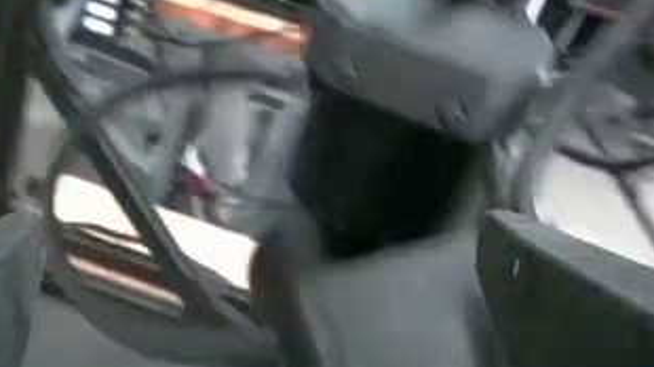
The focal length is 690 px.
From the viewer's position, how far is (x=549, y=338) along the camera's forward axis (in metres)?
0.10

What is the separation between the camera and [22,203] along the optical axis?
0.60 meters

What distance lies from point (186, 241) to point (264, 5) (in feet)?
3.54

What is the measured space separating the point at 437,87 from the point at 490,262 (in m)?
0.07

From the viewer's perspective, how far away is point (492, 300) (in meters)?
0.11

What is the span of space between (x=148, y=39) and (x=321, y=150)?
163.0 cm

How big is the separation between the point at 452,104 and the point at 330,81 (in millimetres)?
31

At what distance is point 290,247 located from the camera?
8.35 inches

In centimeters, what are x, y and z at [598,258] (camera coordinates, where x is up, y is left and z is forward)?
(-0.9, -3.3, 9.3)

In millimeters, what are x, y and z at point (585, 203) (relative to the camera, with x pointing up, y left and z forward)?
(-85, -1197, 3502)

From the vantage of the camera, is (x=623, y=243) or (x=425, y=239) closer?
(x=425, y=239)

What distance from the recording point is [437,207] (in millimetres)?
196

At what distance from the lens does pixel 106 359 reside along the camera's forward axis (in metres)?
0.57

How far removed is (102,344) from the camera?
57.9 cm

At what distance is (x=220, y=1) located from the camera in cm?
163.2

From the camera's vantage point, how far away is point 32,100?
546mm

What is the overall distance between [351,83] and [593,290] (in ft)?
0.34

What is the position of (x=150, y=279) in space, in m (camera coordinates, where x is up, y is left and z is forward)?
(-0.092, 0.169, 0.647)
